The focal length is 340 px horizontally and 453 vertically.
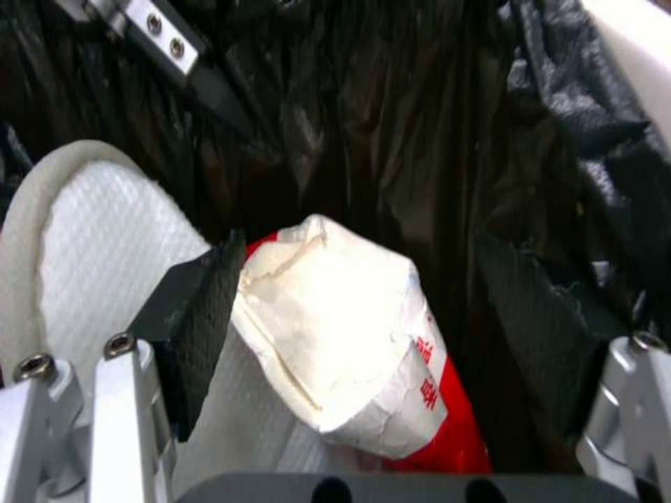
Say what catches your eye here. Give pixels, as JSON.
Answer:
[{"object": "red snack packet", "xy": [349, 356]}]

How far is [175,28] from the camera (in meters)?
0.141

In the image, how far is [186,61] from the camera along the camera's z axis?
0.144 m

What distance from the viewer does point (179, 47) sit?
14.3 cm
